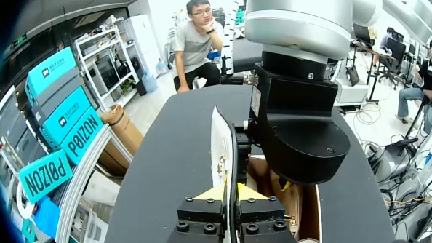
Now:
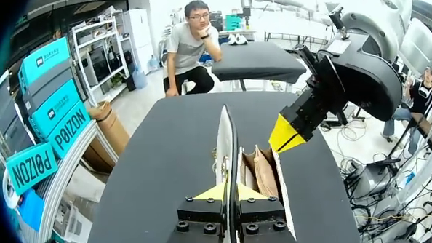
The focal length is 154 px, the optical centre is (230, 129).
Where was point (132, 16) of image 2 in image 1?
[133, 23]
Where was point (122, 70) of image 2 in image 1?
[131, 76]
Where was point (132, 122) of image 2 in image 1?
[145, 125]
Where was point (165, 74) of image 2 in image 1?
[175, 73]
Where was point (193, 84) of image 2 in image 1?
[204, 80]
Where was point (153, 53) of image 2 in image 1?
[160, 56]
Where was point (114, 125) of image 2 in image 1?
[128, 127]
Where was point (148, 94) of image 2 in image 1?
[159, 96]
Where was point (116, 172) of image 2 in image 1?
[131, 171]
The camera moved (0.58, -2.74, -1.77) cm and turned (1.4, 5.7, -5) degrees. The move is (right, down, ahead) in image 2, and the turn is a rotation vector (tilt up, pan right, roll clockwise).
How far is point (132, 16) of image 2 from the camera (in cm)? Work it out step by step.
Same point in image 1: (133, 23)
Lens distortion: too large to triangulate
Estimated depth ≈ 253.2 cm
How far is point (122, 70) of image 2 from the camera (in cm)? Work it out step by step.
Same point in image 1: (131, 76)
Lens distortion: too large to triangulate
Estimated depth ≈ 289.5 cm
